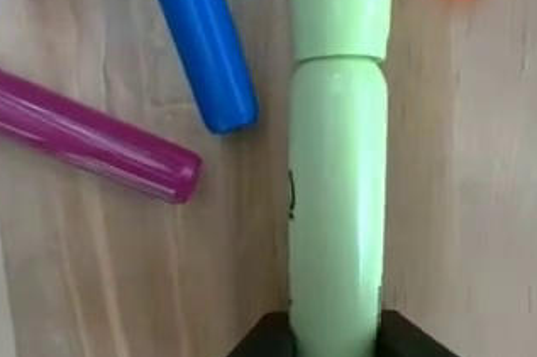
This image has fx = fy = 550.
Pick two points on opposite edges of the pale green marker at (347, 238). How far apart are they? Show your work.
Real size: about 1.5 cm
Edges: (290, 238), (381, 238)
Size in the image = 381 - 290 = 91 px
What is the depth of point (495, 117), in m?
0.10
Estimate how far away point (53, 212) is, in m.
0.10
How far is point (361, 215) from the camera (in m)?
0.09
